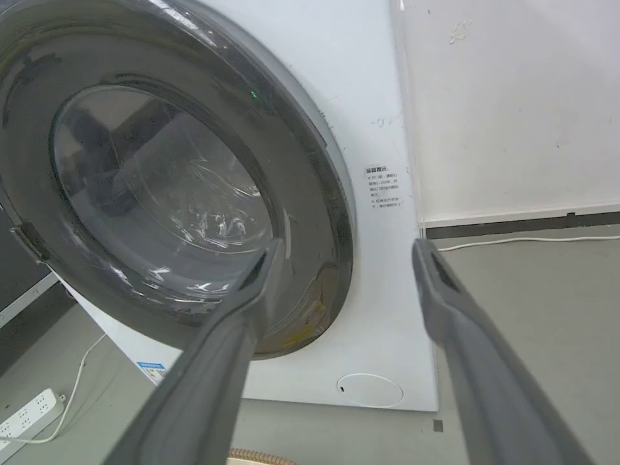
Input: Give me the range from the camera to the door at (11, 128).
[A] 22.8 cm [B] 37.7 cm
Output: B
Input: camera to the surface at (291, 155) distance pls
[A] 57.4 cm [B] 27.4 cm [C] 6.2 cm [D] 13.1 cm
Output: B
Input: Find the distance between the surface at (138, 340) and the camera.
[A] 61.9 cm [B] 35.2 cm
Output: A
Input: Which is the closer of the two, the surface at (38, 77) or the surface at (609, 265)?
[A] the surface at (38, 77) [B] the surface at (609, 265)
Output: A
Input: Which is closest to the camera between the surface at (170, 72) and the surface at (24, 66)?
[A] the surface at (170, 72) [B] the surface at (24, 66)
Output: A
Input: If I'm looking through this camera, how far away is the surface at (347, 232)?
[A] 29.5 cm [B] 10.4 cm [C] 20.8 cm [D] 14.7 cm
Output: A
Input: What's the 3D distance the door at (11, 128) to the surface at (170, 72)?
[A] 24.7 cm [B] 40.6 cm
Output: A
